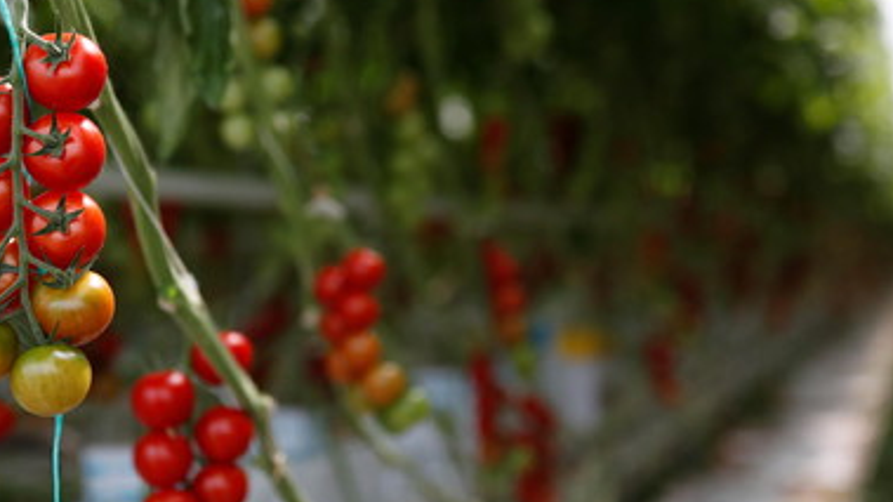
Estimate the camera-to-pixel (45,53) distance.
roughly 29.0 inches
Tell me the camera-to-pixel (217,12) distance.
roughly 42.4 inches
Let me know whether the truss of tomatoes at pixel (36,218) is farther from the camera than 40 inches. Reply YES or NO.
NO
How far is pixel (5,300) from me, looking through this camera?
roughly 29.3 inches
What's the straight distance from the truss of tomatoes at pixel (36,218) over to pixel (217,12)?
roughly 14.0 inches
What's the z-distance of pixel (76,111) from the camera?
roughly 30.0 inches
